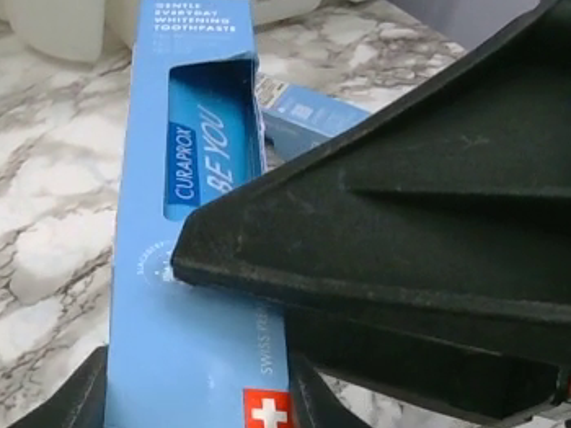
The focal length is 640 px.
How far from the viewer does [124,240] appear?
14.0 cm

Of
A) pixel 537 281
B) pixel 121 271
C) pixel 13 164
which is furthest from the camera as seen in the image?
pixel 13 164

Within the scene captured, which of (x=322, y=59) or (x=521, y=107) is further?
(x=322, y=59)

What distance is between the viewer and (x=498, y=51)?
0.414ft

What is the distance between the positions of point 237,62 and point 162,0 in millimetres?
35

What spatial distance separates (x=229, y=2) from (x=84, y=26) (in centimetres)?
26.6

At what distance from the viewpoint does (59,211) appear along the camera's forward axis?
36.6cm

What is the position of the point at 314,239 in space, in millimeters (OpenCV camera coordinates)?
(5, 5, 121)

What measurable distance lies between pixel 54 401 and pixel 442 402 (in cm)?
10.5

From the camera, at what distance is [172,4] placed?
8.33 inches

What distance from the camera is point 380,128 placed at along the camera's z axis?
0.416ft

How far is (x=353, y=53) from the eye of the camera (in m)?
0.545

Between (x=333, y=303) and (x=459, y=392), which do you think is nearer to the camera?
(x=333, y=303)

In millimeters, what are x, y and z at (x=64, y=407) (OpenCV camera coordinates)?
(-37, 32, 102)

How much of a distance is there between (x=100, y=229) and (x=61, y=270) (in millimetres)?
37

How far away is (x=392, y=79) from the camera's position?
1.719 feet

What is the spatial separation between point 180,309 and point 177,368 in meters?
0.014

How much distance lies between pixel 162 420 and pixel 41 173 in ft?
1.020

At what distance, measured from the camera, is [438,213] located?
0.120 meters

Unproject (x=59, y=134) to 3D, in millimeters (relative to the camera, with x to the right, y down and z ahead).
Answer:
(-148, -51, 417)

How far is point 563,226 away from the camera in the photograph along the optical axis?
11.4 cm

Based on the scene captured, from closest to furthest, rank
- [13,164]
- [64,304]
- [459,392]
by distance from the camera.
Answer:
[459,392], [64,304], [13,164]

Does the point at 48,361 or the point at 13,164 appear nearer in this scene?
the point at 48,361
